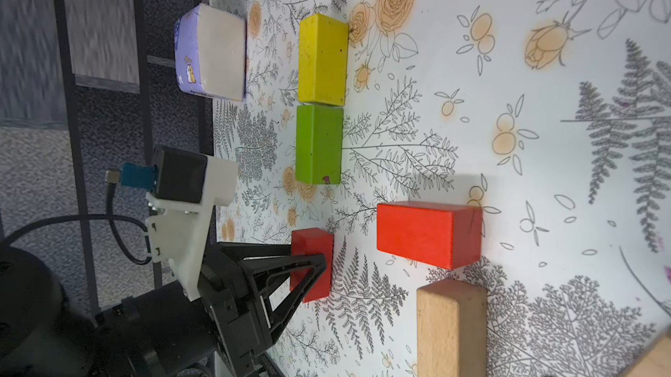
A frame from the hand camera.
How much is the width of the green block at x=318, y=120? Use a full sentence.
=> The width of the green block at x=318, y=120 is 3.9cm.
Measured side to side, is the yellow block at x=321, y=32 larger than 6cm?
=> no
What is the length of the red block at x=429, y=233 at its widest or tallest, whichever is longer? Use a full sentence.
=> At full length, the red block at x=429, y=233 measures close to 6.3cm.
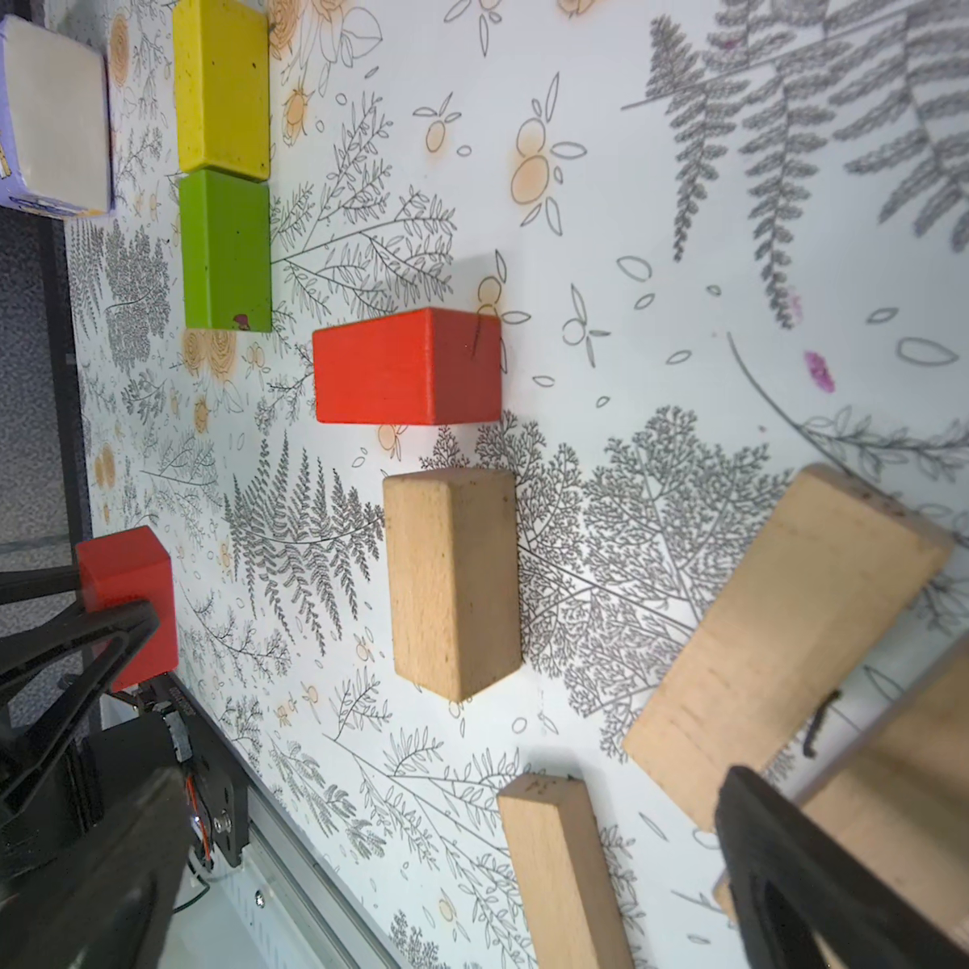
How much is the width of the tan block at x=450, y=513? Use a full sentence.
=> The width of the tan block at x=450, y=513 is 3.9cm.
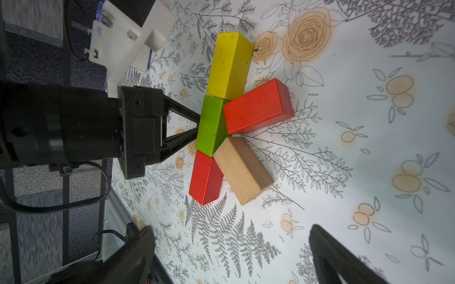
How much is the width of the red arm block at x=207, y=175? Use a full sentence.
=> The width of the red arm block at x=207, y=175 is 3.8cm.
